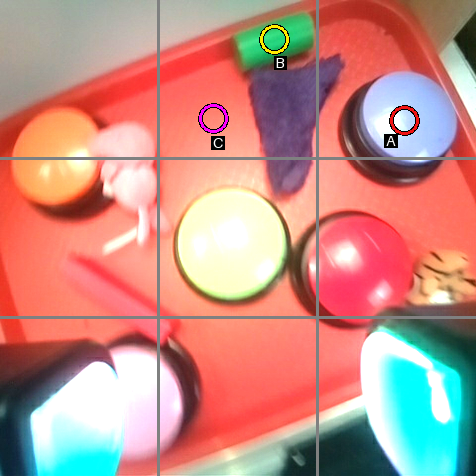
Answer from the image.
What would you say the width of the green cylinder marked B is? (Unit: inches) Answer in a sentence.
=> The true width of the green cylinder marked B is 1.2 inches.
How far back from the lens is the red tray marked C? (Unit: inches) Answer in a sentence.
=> From the lens, the red tray marked C is about 10.6 inches away.
